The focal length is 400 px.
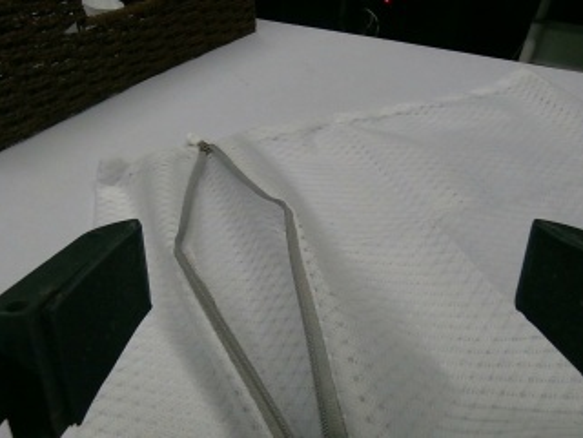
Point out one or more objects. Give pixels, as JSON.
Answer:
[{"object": "white mesh laundry bag", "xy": [460, 239]}]

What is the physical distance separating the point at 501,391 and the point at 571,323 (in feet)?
0.314

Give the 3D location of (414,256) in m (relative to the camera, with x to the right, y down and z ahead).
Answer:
(0.066, 0.020, 0.213)

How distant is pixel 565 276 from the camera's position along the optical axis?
3.18 inches

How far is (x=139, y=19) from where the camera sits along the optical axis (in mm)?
380

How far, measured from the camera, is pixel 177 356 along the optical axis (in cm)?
17.8

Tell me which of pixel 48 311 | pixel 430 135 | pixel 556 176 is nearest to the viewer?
pixel 48 311

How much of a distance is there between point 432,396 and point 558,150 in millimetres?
218

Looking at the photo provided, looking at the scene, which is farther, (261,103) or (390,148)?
(261,103)

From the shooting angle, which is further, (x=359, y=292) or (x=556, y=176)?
(x=556, y=176)

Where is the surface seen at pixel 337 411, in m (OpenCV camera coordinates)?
(0.018, 0.075, 0.153)

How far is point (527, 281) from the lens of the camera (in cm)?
9.3

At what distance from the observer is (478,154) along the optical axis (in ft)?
0.920

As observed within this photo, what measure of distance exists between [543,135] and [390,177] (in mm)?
131

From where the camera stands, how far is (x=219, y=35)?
46.7cm

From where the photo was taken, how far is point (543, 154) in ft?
0.908

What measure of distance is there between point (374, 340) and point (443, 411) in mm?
38

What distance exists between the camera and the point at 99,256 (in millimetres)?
73
